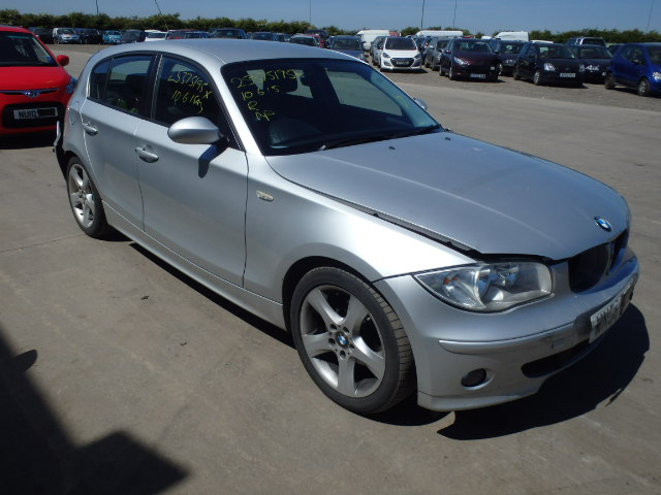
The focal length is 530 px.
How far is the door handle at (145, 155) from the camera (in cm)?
290.7
